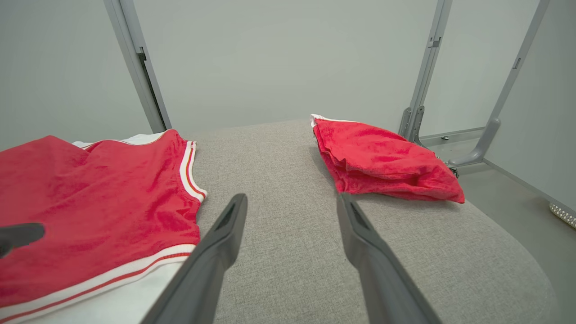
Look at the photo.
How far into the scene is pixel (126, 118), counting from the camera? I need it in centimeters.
70.1 cm

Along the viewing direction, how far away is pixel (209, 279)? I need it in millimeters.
67 mm

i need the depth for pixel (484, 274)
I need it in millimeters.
194 mm

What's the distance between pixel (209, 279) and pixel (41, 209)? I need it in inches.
12.1 in

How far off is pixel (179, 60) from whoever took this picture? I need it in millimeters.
661 mm

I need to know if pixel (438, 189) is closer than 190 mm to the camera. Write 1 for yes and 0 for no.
0

